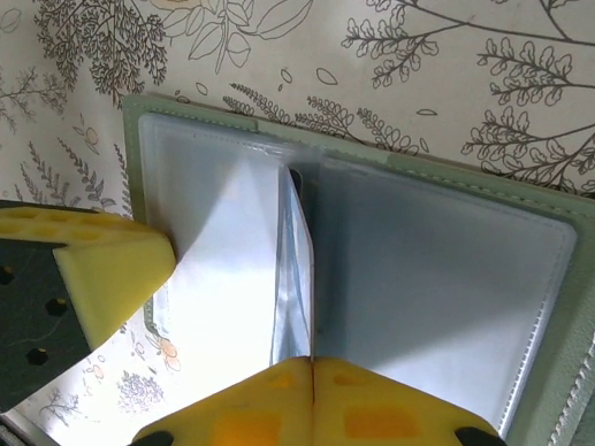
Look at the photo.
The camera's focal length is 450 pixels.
Input: Compute the depth of the point at <310, 130> in camera coordinates. (in cm) A rough figure will do.
Output: 13 centimeters
Input: Please tell me the depth of the point at <289, 77> as seen from the camera. (in cm) A rough figure will do.
Output: 13 centimeters
Input: Looking at this photo, is the point at <176, 332> farther from the camera than the point at <236, 82>?
Output: yep
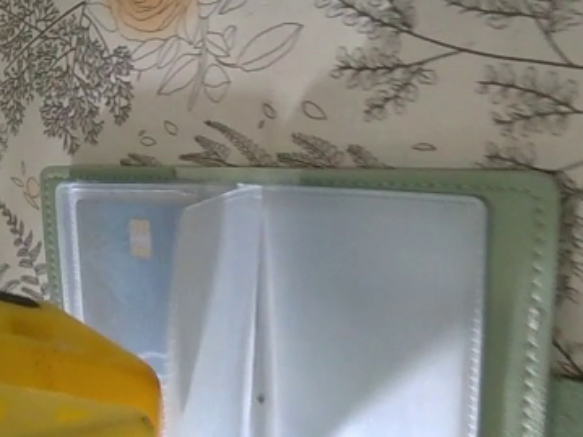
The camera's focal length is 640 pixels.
Input: Compute the depth of the point at <155, 129> in camera coordinates. (in cm) A rough figure will do.
Output: 18 centimeters
Input: Please tell me the depth of the point at <429, 169> as seen from the camera. (in cm) A rough figure will do.
Output: 14 centimeters
Input: Looking at this photo, is the point at <5, 218> farther from the camera than the point at <447, 309>?
Output: yep
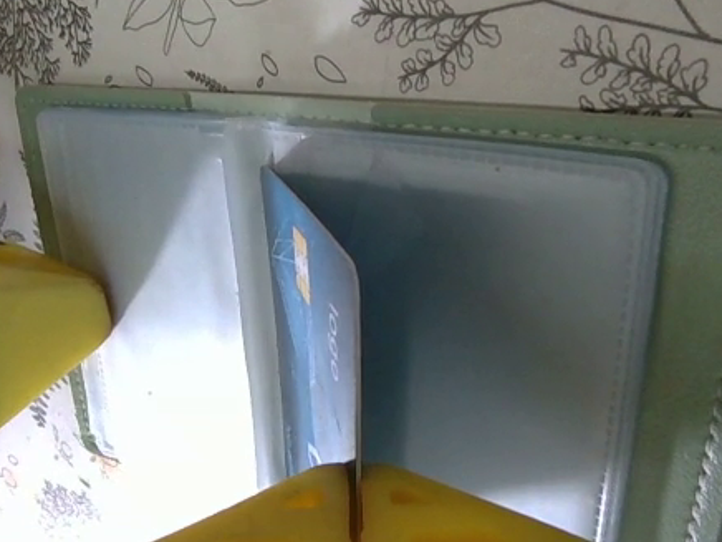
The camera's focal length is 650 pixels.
Input: Compute the depth of the point at <138, 446> in camera coordinates. (in cm) A rough figure will do.
Output: 19 centimeters
Input: Please tell me the depth of the point at <399, 511> as seen from the camera. (in cm) A rough figure will do.
Output: 8 centimeters
Input: Looking at this photo, is the point at <535, 267> farther from the camera than the point at <444, 508>?
Output: yep
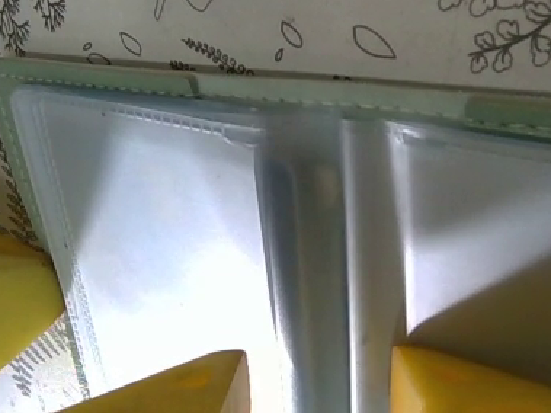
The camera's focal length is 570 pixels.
Input: Compute the depth of the point at <115, 28> in camera coordinates. (in cm) A rough figure will do.
Output: 10 centimeters
Input: Please tell me the depth of the point at <311, 202> as seen from the camera. (in cm) A rough figure will do.
Output: 9 centimeters
